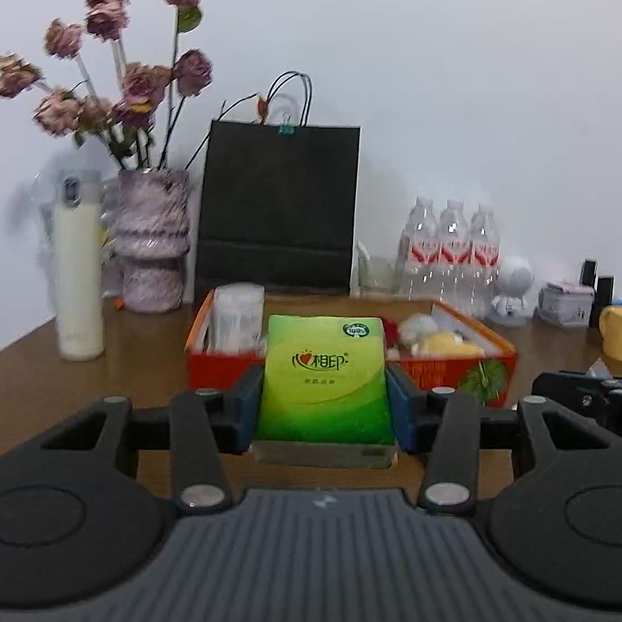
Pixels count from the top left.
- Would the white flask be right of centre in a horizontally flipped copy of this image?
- yes
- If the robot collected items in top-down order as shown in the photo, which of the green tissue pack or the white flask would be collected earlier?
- the white flask
